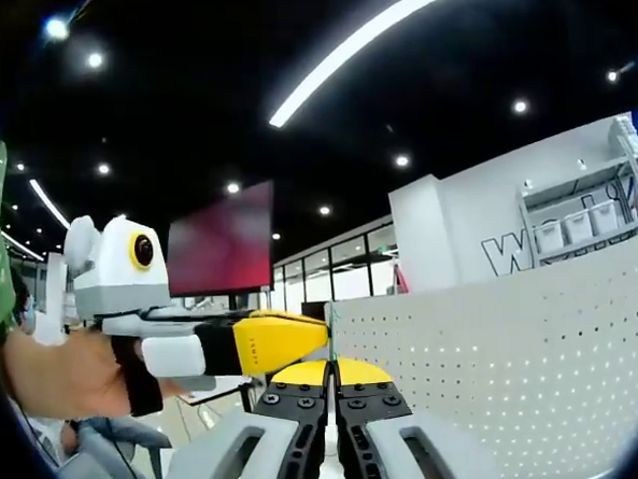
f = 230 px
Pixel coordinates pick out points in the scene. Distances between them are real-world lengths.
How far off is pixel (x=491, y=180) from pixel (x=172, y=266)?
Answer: Straight line: 3.05 meters.
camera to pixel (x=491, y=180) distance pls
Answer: Its depth is about 2.07 meters.
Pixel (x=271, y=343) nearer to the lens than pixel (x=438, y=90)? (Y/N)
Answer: Y
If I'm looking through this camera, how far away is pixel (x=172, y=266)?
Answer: Roughly 0.84 meters.
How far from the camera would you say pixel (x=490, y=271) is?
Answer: I'd estimate 2.00 meters.
